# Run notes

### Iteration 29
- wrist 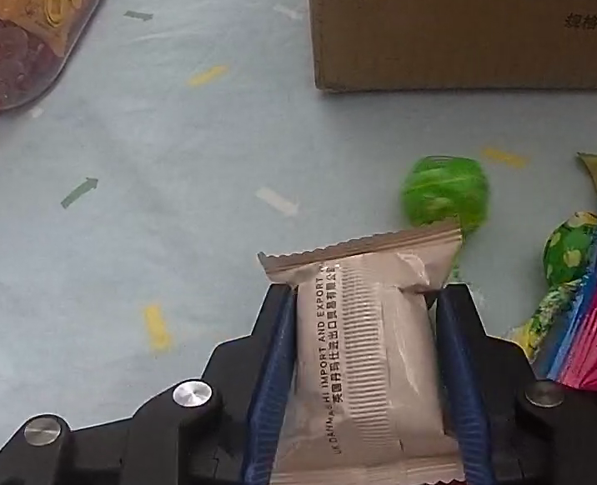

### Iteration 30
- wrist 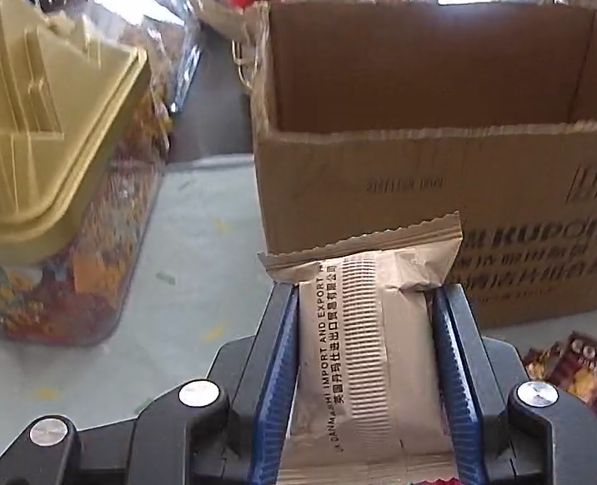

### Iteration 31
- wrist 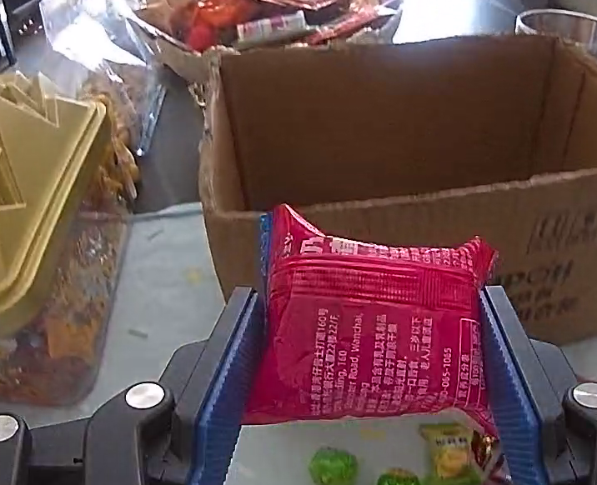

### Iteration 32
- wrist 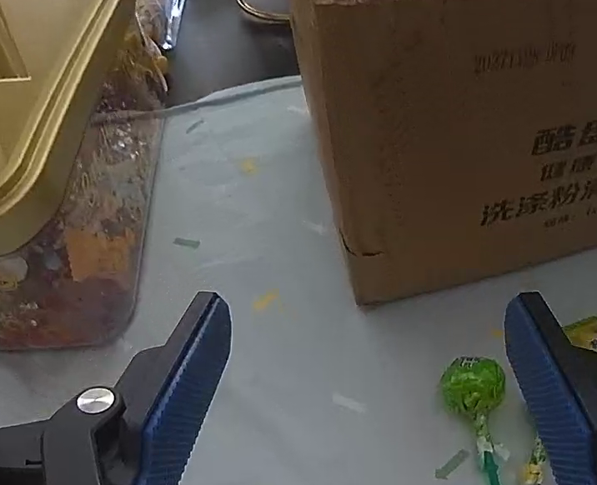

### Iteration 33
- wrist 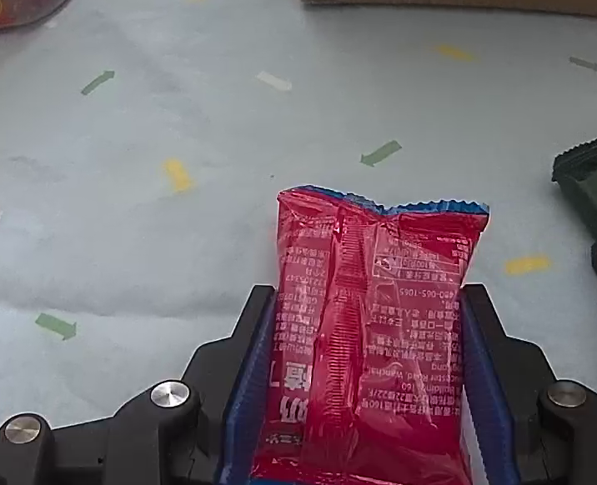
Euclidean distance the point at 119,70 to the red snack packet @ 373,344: 14.3 cm
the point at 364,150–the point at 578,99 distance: 9.6 cm
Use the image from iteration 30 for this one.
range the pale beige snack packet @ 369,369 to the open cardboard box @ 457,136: 11.5 cm
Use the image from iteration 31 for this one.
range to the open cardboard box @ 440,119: 32.8 cm
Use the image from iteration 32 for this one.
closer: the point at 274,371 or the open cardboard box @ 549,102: the open cardboard box @ 549,102
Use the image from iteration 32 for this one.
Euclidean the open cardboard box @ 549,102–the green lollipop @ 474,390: 10.6 cm
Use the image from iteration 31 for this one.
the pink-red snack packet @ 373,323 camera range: 10.5 cm
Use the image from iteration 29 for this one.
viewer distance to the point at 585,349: 10.2 cm
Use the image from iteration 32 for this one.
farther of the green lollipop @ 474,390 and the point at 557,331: the green lollipop @ 474,390
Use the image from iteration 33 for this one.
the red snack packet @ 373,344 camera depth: 10.7 cm
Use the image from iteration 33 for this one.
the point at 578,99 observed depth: 18.1 cm
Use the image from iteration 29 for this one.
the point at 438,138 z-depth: 16.2 cm
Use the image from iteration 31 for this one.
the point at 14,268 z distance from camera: 24.3 cm
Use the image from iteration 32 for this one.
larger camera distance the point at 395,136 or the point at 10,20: the point at 10,20
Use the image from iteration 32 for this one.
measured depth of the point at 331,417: 20.2 cm
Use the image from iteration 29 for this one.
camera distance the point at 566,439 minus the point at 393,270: -5.0 cm
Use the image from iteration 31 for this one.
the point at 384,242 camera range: 20.1 cm
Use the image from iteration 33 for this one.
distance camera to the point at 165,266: 14.7 cm
